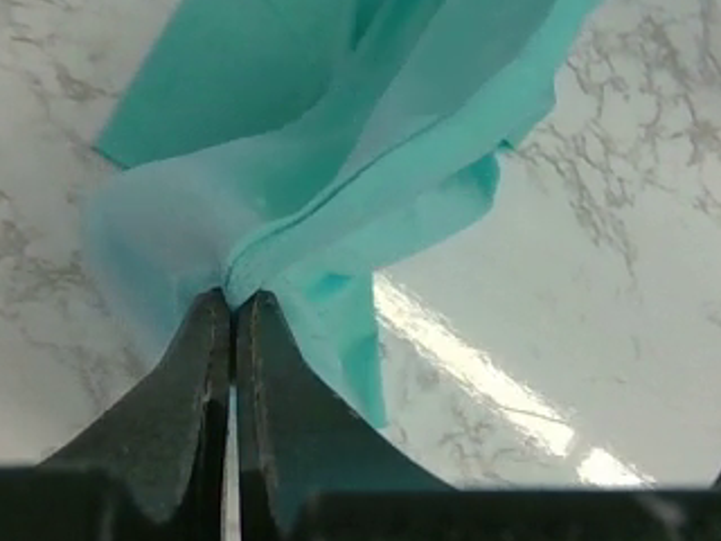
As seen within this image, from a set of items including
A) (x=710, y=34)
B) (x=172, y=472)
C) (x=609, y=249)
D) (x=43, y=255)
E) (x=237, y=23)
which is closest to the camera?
(x=172, y=472)

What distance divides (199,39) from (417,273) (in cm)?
18.7

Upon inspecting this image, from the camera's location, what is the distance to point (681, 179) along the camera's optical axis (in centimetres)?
56.9

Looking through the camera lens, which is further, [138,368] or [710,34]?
[710,34]

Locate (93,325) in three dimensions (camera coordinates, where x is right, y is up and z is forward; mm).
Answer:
(-147, -31, 475)

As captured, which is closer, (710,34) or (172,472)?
(172,472)

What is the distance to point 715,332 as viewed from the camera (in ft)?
1.839

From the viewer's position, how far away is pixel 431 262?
52.5 centimetres

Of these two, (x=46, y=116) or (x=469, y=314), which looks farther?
(x=469, y=314)

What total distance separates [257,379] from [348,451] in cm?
2.3

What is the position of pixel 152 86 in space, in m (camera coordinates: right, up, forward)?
(-0.121, 0.106, 0.497)

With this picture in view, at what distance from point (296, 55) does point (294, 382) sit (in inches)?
17.13

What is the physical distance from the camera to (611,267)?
550mm

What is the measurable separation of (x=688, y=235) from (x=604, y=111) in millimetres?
90

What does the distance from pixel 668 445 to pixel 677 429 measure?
0.011m

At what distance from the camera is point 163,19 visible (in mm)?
505

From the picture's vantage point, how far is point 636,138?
1.855 ft

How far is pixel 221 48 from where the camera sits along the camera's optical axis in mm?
507

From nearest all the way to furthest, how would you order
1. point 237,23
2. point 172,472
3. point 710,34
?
point 172,472 → point 237,23 → point 710,34

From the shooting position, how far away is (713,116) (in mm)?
579

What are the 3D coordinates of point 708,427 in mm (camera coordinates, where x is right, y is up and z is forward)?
(200, -90, 552)

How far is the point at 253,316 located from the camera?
0.129m

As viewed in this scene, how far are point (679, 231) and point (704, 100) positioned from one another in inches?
3.45
